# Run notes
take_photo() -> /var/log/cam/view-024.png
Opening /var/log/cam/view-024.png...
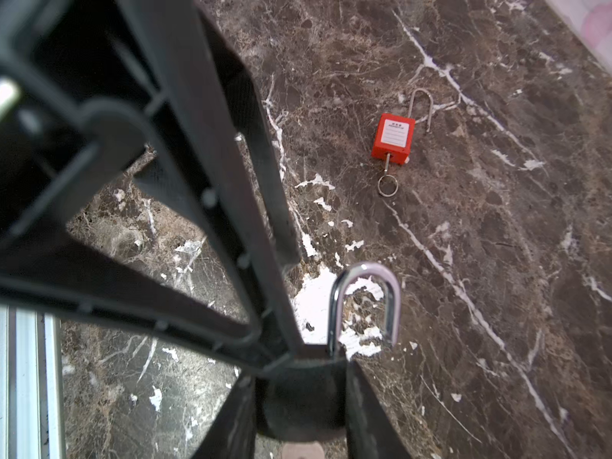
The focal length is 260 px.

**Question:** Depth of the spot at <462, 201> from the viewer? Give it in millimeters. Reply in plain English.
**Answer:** The distance between the lens and the spot at <462, 201> is 291 mm.

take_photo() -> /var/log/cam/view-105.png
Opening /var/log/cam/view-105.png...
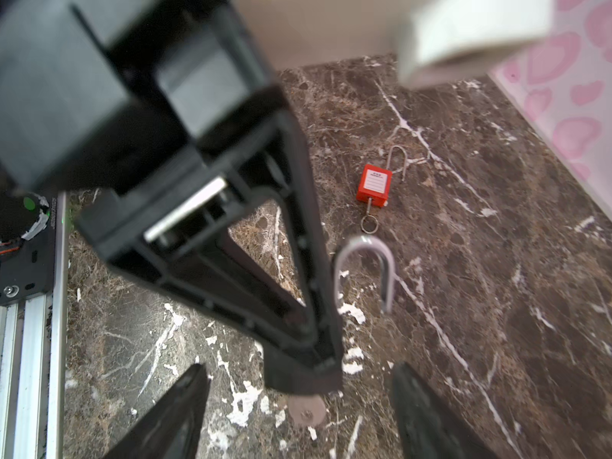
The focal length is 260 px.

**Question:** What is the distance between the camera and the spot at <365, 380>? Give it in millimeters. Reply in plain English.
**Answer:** The z-distance from the camera to the spot at <365, 380> is 277 mm.

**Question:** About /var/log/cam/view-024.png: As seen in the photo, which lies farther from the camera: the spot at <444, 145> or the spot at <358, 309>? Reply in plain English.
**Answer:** Of the spot at <444, 145> and the spot at <358, 309>, the one with the larger depth is the spot at <444, 145>.

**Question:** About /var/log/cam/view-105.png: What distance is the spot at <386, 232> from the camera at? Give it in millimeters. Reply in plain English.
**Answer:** The depth of the spot at <386, 232> is 345 mm.

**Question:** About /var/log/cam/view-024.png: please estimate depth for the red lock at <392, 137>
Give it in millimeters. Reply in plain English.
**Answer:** From the lens, the red lock at <392, 137> is about 292 mm away.

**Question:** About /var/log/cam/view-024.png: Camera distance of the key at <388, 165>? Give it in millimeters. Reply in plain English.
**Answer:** Seen from the camera, the key at <388, 165> lies at a depth of 306 mm.

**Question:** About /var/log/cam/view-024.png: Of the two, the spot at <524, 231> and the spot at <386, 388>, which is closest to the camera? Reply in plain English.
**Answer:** Weighing the spot at <524, 231> against the spot at <386, 388> for camera distance, the nearer is the spot at <386, 388>.

